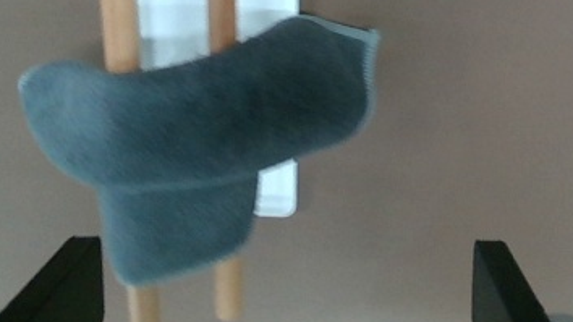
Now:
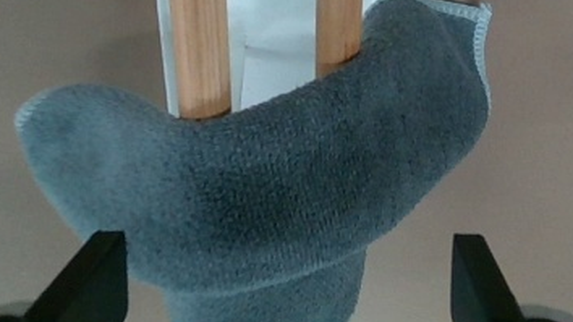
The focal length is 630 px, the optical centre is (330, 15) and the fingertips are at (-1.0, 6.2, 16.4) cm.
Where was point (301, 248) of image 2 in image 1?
[179, 165]
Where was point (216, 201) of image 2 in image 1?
[121, 124]
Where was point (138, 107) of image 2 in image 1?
[86, 69]
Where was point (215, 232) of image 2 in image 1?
[119, 144]
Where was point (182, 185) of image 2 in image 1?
[101, 112]
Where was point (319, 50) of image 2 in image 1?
[209, 42]
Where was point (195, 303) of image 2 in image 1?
[107, 196]
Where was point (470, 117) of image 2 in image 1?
[344, 108]
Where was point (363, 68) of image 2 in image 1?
[233, 54]
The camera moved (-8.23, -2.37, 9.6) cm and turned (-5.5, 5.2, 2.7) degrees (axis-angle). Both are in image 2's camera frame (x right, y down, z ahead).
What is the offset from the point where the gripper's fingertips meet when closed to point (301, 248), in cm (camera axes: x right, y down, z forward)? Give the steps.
Match in image 1: (179, 165)
Lens distortion: small
Without the rotation = (179, 165) rotated by (5.5, -5.2, -2.7) degrees = (126, 114)
Shift in x = 126 − 301 = -175 px
Pixels from centre = 126 − 330 = -204 px
Depth = (focal length × move right − pixels from centre × move ahead) / shift = (630 × (-8.23) − (-204) × 9.6) / (-175) = (-5184.9 − (-1958.4)) / (-175) = -3226.5 / (-175) = 18.4 cm
Right of the camera = (x − centre x) × depth / focal length = (301 − 330) × 18.4 / 630 = -0.8 cm
Down from the camera = (y − centre y) × depth / focal length = (248 − 15) × 18.4 / 630 = 6.8 cm
Offset = (right, down, depth) − fingertips = (-0.8, 6.8, 18.4) − (-1.0, 6.2, 16.4) = (0.2, 0.6, 2.0) cm
Is that point where the fingertips would close? no
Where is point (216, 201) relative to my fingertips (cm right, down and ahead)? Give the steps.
Match in image 1: (121, 124)
Lens distortion: small
Without the rotation = (121, 124) rotated by (5.5, -5.2, -2.7) degrees = (63, 76)
Shift in x = 63 − 216 = -153 px
Pixels from centre = 63 − 330 = -267 px
Depth = (focal length × move right − pixels from centre × move ahead) / shift = (630 × (-8.23) − (-267) × 9.6) / (-153) = (-5184.9 − (-2563.2)) / (-153) = -2621.7 / (-153) = 17.1 cm
Right of the camera = (x − centre x) × depth / focal length = (216 − 330) × 17.1 / 630 = -3.1 cm
Down from the camera = (y − centre y) × depth / focal length = (201 − 15) × 17.1 / 630 = 5.0 cm
Offset = (right, down, depth) − fingertips = (-3.1, 5.0, 17.1) − (-1.0, 6.2, 16.4) = (-2.1, -1.2, 0.7) cm
Is that point where the fingertips would close? maybe
